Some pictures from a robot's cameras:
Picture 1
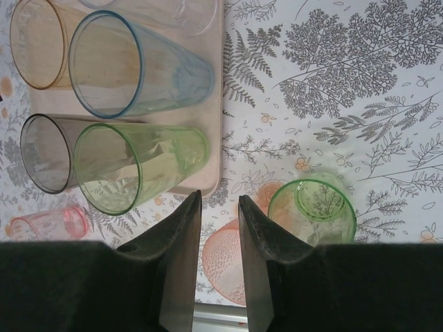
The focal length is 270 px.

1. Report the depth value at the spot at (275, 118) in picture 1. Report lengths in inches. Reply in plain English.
From the lens, the spot at (275, 118) in picture 1 is about 12.1 in away.
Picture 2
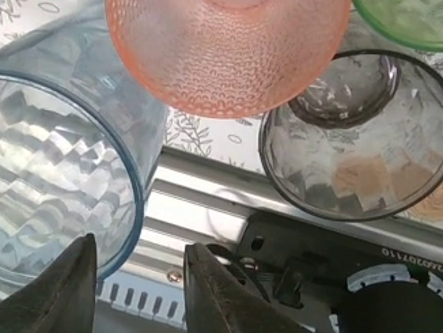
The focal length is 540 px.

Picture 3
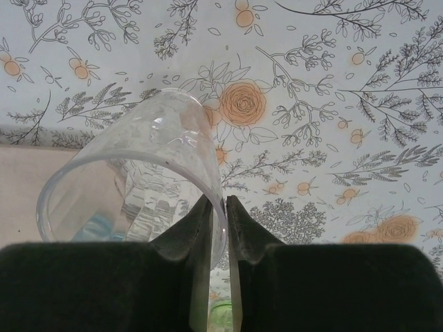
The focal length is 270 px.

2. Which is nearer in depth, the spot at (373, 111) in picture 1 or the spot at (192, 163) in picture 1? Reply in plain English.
Of the spot at (373, 111) in picture 1 and the spot at (192, 163) in picture 1, nearest the camera position is the spot at (373, 111) in picture 1.
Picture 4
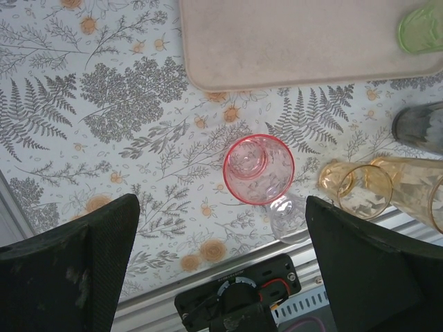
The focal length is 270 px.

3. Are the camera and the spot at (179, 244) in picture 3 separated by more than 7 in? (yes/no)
no
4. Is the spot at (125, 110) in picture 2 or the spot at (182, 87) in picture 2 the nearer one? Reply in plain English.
Of the spot at (125, 110) in picture 2 and the spot at (182, 87) in picture 2, the lower depth value goes to the spot at (125, 110) in picture 2.
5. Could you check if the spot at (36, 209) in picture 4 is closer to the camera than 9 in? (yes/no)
no
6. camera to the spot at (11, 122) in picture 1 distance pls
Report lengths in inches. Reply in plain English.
From where the picture was taken, the spot at (11, 122) in picture 1 is about 21.4 in away.
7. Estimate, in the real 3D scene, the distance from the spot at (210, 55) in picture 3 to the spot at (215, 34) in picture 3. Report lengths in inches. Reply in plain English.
The spot at (215, 34) in picture 3 lies at a distance from the spot at (210, 55) in picture 3 of about 0.6 in.
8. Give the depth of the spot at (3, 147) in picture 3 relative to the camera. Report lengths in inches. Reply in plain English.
The spot at (3, 147) in picture 3 lies at roughly 10.1 in from the camera.
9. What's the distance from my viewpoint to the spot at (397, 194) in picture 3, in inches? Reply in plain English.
The spot at (397, 194) in picture 3 has a depth from the camera of 10.7 in.
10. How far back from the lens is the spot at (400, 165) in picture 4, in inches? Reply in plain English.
From where the picture was taken, the spot at (400, 165) in picture 4 is about 13.7 in away.
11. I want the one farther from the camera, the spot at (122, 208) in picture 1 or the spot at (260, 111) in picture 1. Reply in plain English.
In terms of distance to the camera, between the spot at (122, 208) in picture 1 and the spot at (260, 111) in picture 1 the larger belongs to the spot at (260, 111) in picture 1.
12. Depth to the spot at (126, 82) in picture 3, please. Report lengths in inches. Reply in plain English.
The scene depth at the spot at (126, 82) in picture 3 is 8.9 in.
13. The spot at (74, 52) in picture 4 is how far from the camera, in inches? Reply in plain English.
Judging by eye, the spot at (74, 52) in picture 4 is 14.1 in from the camera.
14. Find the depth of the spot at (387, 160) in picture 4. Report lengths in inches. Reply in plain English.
The scene depth at the spot at (387, 160) in picture 4 is 15.3 in.
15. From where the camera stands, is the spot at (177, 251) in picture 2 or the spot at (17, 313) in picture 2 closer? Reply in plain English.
Of the spot at (177, 251) in picture 2 and the spot at (17, 313) in picture 2, the shallower in depth is the spot at (17, 313) in picture 2.
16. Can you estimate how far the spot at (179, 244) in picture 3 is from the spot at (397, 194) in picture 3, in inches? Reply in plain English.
Between the spot at (397, 194) in picture 3 and the spot at (179, 244) in picture 3, the distance is 10.6 in.
